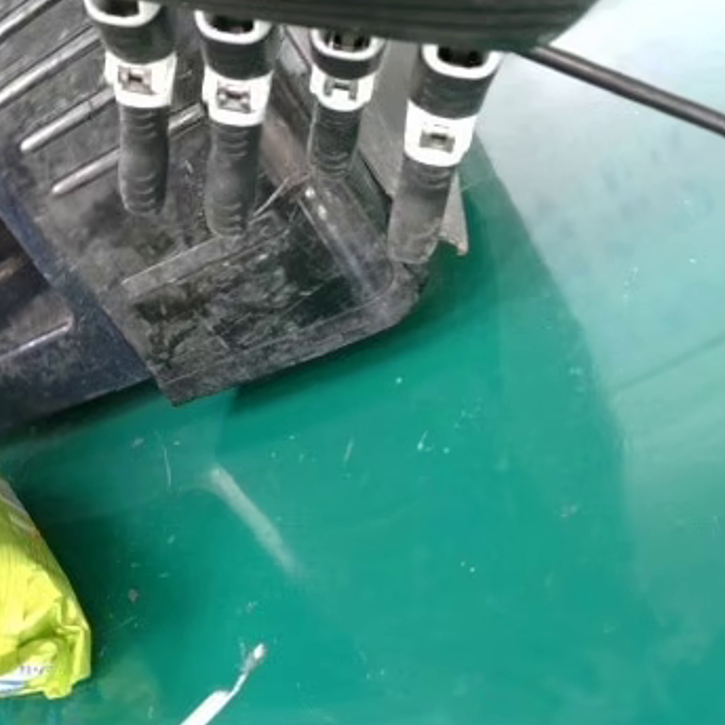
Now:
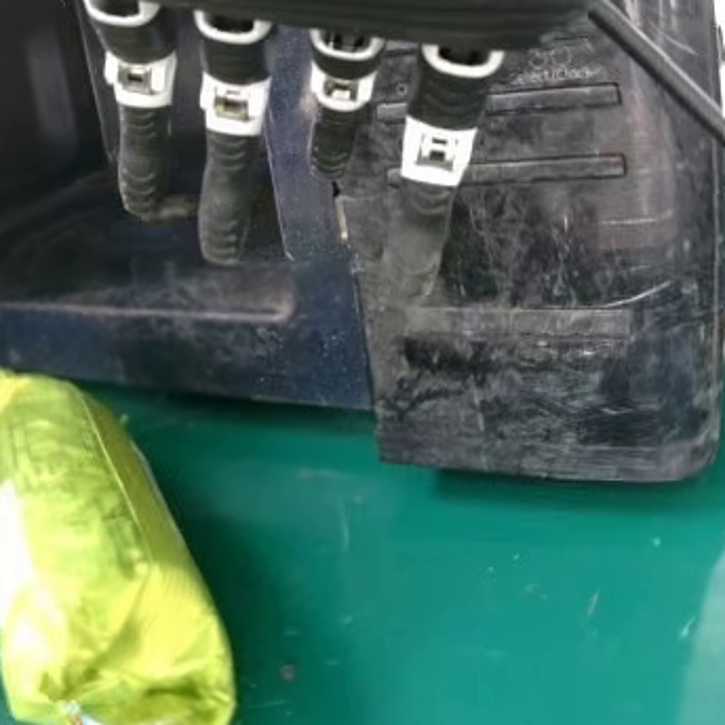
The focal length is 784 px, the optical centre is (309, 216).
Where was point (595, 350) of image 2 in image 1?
[267, 252]
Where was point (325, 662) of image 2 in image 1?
[159, 577]
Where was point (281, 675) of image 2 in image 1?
[128, 599]
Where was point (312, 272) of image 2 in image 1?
[68, 284]
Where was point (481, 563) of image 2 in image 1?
[265, 454]
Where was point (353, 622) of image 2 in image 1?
[176, 539]
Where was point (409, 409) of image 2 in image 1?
[170, 357]
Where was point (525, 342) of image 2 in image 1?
[215, 268]
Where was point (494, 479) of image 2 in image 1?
[273, 383]
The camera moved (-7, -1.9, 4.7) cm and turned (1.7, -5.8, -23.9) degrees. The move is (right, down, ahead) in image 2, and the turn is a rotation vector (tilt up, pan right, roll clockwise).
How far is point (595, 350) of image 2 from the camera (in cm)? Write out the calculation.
In image 1: (267, 252)
Lens distortion: too large to triangulate
Depth by eye ~ 20.1 cm
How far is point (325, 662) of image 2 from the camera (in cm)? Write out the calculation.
In image 1: (159, 577)
Lens distortion: too large to triangulate
Depth by eye ~ 18.0 cm
